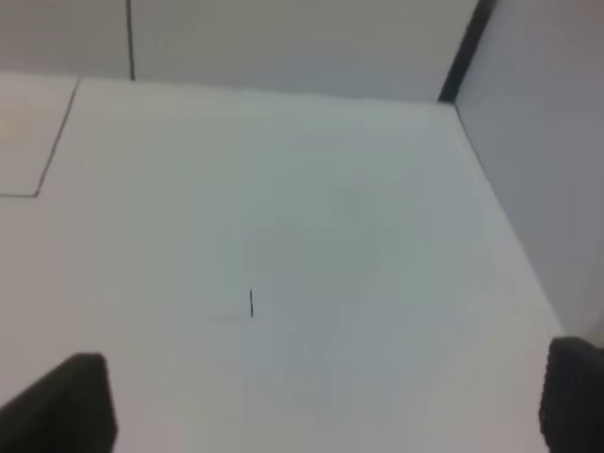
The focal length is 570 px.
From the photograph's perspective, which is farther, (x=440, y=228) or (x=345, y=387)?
(x=440, y=228)

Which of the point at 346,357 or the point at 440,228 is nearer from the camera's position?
the point at 346,357

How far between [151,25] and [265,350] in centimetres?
40.7

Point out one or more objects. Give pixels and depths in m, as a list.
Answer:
- side wall [547,142]: 0.559 m

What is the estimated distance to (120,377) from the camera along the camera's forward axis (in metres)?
0.43

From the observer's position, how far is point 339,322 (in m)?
0.48

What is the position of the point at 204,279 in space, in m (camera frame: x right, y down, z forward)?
(-0.084, 0.044, 0.500)

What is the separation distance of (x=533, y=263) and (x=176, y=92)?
0.45 m

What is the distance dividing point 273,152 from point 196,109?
11.7cm

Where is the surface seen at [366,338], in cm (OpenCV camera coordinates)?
(5.6, 9.0, 47.4)

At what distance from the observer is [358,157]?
649mm

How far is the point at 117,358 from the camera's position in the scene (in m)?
0.44

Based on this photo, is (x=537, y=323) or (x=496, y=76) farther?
(x=496, y=76)

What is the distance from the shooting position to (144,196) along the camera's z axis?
0.56 meters

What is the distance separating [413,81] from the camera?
0.75 m

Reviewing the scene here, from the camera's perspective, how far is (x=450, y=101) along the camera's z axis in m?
0.76

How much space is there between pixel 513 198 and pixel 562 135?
0.09 meters

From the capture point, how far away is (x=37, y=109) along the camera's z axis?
64.2 cm
